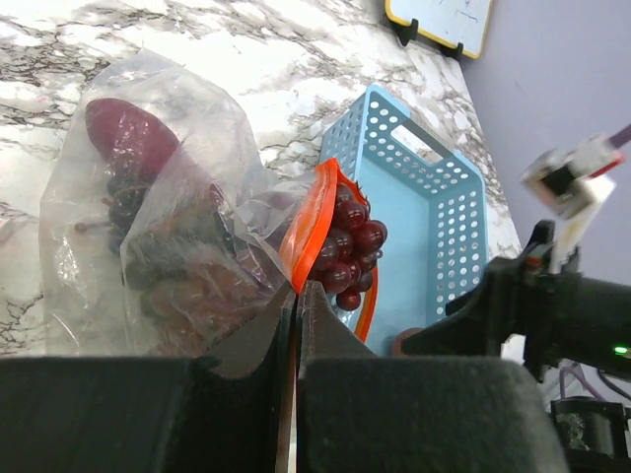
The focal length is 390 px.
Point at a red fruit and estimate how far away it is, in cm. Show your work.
Location: (132, 140)
Edge pixels: (106, 161), (144, 110)
Size in pixels = sqrt((144 - 106)**2 + (161 - 110)**2) = 64 px
Actual size ~ 4.3 cm
Distance = focal length * actual size / size in pixels = 390 * 4.3 / 64 = 26.2 cm
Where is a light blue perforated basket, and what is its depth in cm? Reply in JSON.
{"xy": [430, 201], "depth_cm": 53.9}
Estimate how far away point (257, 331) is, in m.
0.093
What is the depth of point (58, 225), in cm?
25.0
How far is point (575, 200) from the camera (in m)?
0.231
